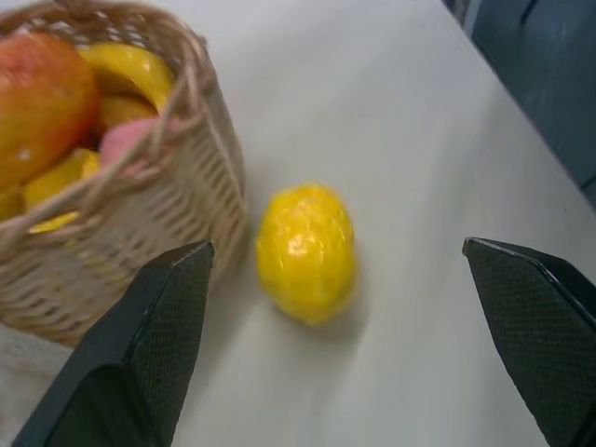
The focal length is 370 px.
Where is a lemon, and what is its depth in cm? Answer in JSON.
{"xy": [306, 252], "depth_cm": 17.2}
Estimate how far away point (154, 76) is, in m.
0.207
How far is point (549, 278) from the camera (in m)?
0.071
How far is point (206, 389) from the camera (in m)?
0.179
